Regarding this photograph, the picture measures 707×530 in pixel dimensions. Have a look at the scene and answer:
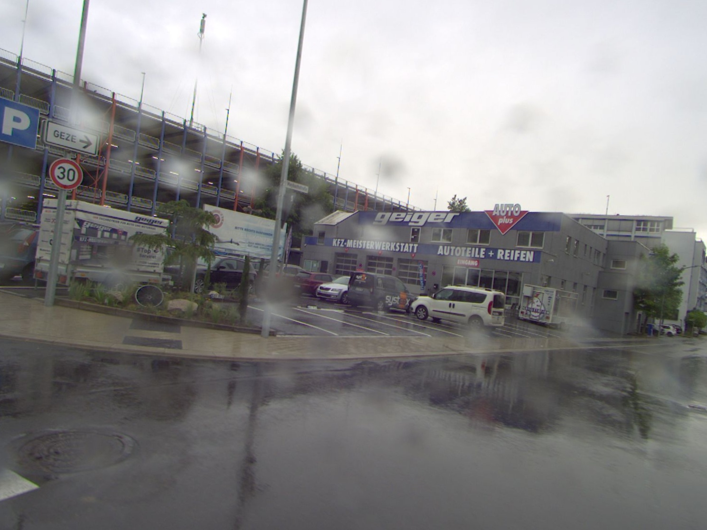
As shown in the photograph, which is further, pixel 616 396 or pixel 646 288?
pixel 646 288

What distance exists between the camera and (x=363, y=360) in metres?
9.14

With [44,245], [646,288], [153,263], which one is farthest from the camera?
[646,288]

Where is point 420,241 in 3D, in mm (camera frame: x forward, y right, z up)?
(49948, 7124, 2413)

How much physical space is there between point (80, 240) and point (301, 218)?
4728 cm

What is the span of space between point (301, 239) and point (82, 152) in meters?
48.3

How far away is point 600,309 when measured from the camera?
51.6 meters

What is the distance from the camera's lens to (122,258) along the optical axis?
452 inches

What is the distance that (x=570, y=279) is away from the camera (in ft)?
145

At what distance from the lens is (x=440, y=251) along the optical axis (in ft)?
144

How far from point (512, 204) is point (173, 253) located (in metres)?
38.8

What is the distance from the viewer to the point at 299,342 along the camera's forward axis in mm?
10000

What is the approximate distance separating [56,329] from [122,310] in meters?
1.75

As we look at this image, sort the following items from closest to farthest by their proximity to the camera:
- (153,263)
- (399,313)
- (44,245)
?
(44,245) → (153,263) → (399,313)

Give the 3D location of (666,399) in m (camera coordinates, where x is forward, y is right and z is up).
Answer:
(9.60, 6.32, -2.62)

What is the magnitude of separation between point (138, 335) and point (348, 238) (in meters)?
47.0

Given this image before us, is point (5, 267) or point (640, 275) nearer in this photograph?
point (5, 267)

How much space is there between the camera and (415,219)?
5052cm

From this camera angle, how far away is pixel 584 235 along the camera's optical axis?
4616cm

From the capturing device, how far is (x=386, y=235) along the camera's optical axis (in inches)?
2081

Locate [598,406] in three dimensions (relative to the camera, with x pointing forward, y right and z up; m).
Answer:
(7.93, 4.10, -2.28)

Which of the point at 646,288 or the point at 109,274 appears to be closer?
the point at 109,274

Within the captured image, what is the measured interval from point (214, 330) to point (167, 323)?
0.92 metres
